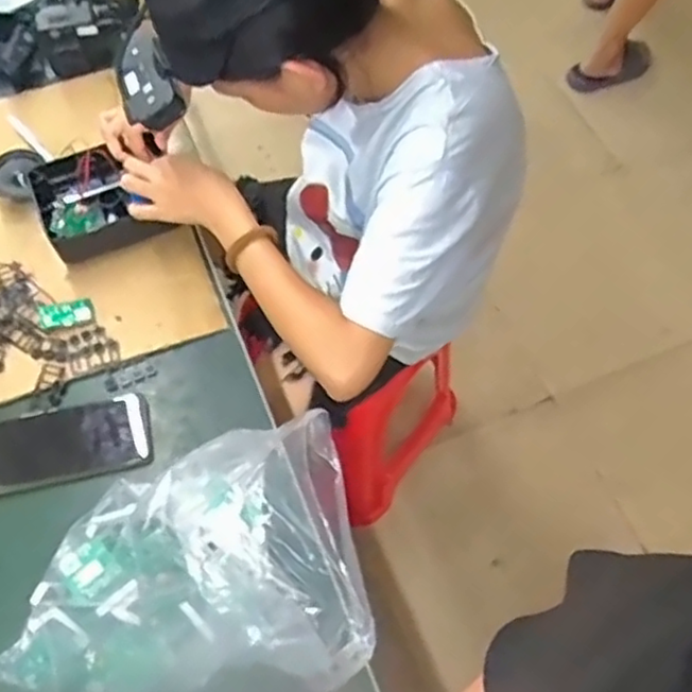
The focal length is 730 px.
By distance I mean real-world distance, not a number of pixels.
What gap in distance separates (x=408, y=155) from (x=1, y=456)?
513 mm

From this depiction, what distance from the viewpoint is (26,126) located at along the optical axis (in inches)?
37.99

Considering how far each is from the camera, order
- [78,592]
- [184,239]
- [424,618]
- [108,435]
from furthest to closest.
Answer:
[424,618], [184,239], [108,435], [78,592]

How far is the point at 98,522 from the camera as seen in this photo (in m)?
0.667

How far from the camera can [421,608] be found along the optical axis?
4.538 ft

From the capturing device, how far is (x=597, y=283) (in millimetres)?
1618

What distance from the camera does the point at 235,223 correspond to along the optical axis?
78.5 centimetres

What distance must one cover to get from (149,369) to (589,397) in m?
1.124

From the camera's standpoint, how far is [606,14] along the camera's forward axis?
2.350 m

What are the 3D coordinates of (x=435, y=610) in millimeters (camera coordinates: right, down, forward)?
(170, 502, 1379)

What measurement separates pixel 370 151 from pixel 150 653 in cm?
56.5

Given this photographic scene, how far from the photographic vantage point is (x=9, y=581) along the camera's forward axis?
0.685 m

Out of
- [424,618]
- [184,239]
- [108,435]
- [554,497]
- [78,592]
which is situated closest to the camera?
[78,592]

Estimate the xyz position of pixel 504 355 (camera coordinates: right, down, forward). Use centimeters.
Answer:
(35.6, 2.0, 163.0)

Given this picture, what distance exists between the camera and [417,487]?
57.09 inches

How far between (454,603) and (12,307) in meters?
0.974

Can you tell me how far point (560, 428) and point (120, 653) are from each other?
1.190 m

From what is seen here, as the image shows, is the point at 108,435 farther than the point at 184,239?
No

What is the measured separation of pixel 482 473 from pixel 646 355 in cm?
44.8

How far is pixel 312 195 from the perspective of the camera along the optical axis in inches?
36.57

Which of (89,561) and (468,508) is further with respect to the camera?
(468,508)

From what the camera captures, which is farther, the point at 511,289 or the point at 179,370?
the point at 511,289

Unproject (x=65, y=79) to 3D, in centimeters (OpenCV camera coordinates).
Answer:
(-39.7, -37.8, 102.9)
